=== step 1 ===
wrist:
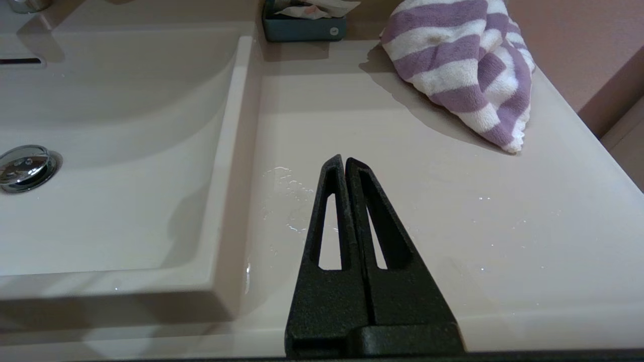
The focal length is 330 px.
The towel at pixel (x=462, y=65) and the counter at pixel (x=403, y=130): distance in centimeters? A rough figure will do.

about 9 centimetres

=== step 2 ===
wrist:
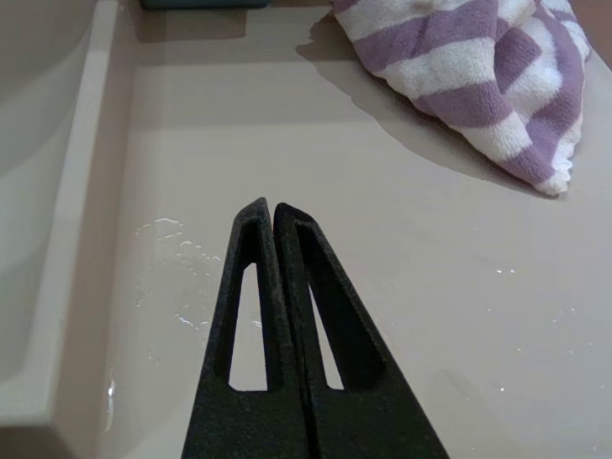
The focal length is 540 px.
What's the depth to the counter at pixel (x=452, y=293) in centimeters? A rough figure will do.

about 30 centimetres

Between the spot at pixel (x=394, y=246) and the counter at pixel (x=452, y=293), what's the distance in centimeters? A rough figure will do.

about 4 centimetres

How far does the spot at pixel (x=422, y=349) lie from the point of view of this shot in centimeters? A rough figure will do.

about 28 centimetres

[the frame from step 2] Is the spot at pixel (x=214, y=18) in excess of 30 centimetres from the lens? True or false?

true

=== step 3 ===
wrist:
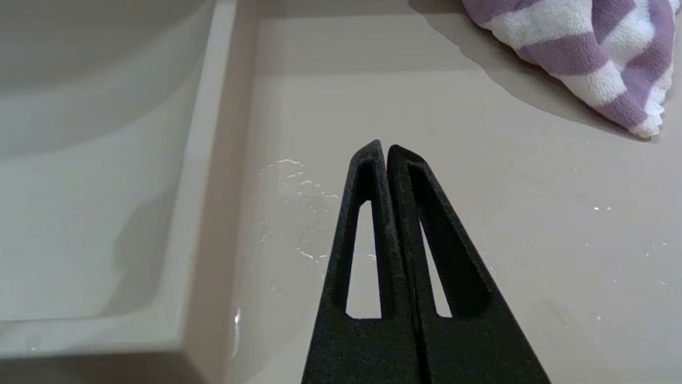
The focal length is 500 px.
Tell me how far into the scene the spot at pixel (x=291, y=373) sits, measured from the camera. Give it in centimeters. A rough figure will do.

about 24 centimetres

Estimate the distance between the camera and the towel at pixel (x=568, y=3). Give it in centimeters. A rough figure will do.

about 31 centimetres

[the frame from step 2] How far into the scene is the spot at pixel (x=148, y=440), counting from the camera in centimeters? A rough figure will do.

about 24 centimetres

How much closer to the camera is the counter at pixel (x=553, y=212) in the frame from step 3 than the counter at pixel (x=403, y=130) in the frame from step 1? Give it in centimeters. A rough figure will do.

6 centimetres

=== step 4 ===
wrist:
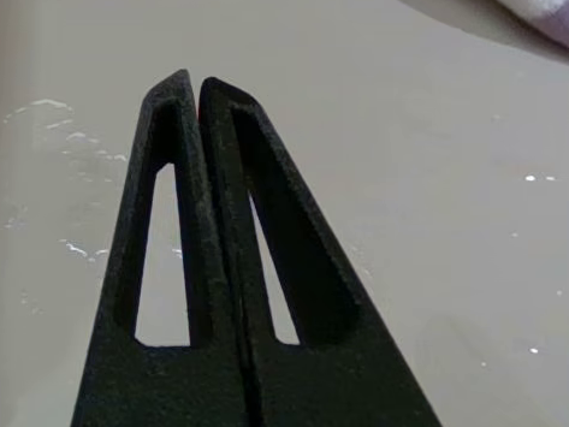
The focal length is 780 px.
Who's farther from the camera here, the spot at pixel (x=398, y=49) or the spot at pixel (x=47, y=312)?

the spot at pixel (x=398, y=49)

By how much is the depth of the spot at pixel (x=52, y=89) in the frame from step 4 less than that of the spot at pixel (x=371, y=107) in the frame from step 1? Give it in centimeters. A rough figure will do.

6 centimetres

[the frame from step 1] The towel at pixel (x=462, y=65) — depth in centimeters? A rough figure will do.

about 32 centimetres

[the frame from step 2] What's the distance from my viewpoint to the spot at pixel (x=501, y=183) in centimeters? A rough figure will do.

about 36 centimetres

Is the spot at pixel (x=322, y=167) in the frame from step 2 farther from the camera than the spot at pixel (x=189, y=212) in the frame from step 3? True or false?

true

